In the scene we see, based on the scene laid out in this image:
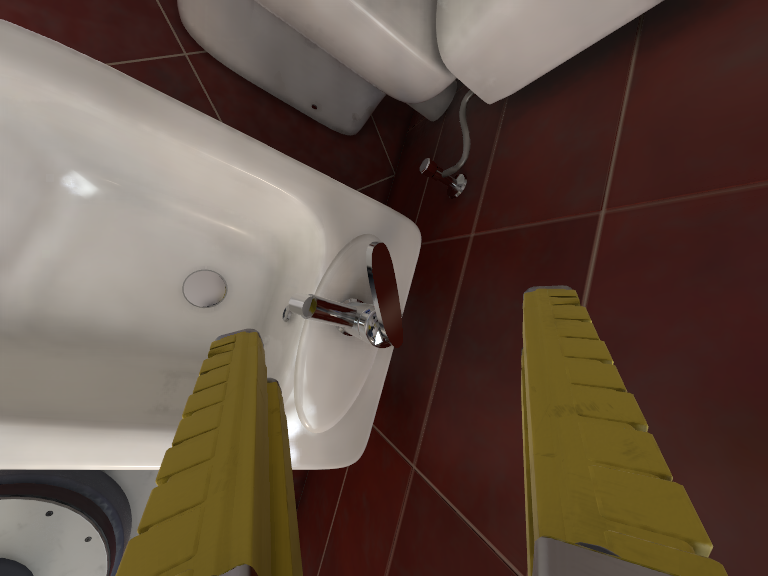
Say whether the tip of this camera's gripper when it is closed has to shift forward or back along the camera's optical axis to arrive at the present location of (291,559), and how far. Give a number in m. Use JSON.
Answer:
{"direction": "back", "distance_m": 0.067}

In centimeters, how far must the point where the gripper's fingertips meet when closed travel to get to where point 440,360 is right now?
36.2

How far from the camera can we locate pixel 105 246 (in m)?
0.386

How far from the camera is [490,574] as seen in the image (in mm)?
317

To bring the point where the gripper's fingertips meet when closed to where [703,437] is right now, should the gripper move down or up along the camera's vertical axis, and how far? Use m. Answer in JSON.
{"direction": "down", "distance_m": 0.084}

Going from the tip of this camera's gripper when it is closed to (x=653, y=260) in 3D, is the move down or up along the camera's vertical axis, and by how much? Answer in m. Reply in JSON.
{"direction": "up", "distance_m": 0.055}

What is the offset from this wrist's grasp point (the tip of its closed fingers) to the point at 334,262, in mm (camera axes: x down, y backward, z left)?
(-63, -250, 72)

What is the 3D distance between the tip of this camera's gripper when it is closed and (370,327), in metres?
0.166

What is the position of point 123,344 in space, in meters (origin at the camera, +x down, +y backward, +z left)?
(0.077, -0.393, 0.354)

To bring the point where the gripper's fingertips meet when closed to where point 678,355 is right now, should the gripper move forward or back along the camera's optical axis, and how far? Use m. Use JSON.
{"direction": "forward", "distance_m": 0.099}

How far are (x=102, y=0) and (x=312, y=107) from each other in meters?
0.418

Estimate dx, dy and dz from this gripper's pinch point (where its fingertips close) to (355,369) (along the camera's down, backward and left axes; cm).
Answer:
(8.7, -26.7, 4.5)

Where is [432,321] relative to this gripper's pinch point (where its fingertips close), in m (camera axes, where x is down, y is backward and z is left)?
(0.032, -0.384, -0.084)

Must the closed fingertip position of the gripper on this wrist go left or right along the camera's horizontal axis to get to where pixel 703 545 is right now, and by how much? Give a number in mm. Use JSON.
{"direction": "right", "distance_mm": 44}

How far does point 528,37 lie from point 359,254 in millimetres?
356

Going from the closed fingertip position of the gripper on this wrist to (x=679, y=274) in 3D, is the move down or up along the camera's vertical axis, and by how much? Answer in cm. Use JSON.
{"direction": "up", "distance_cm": 4.1}

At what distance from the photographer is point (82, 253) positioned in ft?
1.225

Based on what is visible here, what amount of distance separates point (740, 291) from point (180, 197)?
1.982 feet

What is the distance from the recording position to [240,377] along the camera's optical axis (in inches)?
4.04

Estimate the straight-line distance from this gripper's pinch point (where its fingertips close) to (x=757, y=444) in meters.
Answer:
0.268
